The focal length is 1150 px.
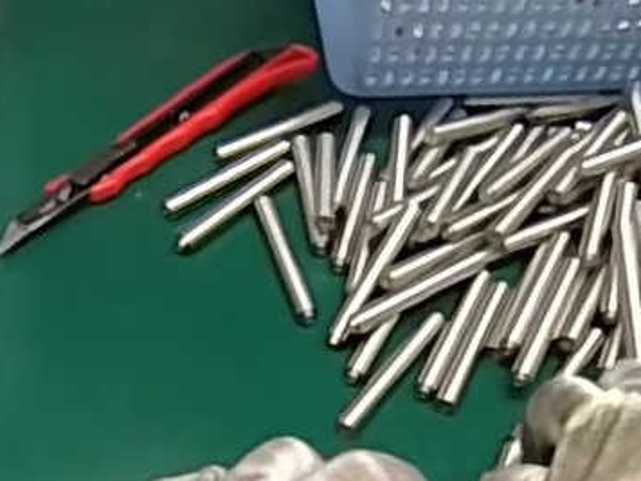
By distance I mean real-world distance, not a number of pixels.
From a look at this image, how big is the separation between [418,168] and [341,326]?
8.1cm

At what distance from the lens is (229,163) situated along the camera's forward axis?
0.453 m

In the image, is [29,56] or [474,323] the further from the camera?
[29,56]

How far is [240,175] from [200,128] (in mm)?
29

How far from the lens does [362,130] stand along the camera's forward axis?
46.6 cm

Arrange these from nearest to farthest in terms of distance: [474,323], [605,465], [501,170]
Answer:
1. [605,465]
2. [474,323]
3. [501,170]

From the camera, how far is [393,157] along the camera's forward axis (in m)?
0.446

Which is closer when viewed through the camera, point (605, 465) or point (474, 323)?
point (605, 465)

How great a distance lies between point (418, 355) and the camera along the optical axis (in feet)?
1.278

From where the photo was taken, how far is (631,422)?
0.948ft

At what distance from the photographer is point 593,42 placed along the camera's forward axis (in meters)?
0.482

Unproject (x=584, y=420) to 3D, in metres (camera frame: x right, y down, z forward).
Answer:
(0.068, 0.046, 0.295)

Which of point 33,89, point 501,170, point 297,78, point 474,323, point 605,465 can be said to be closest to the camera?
point 605,465

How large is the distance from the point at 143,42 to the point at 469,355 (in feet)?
1.854

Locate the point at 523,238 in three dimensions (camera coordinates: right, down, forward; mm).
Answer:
(74, -1, 421)

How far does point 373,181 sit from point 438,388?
0.327 feet

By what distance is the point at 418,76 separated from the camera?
476 mm

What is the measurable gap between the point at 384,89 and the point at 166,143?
93 millimetres

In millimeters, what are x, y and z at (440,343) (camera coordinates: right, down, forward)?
(41, 35, 394)

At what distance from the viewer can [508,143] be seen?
45.5 centimetres

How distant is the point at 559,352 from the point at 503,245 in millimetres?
46

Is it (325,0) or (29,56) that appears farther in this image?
(29,56)

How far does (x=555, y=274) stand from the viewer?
41.0 cm
